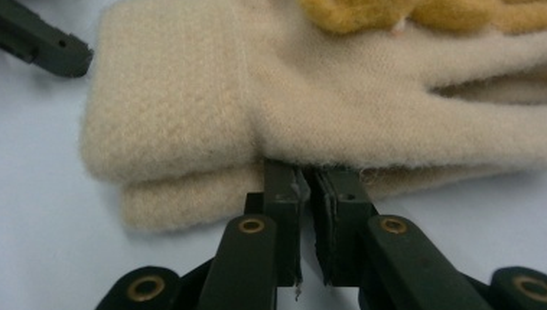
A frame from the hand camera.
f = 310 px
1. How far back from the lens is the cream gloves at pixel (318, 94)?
3.4 inches
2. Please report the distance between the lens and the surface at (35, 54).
5.2 inches
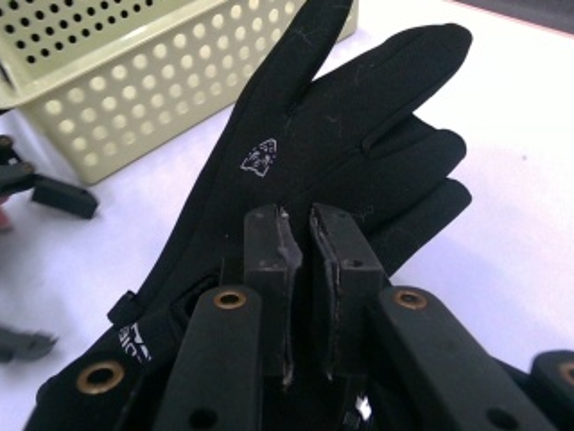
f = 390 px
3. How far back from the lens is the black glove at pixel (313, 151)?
4.3 inches
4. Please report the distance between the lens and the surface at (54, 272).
9.4 inches
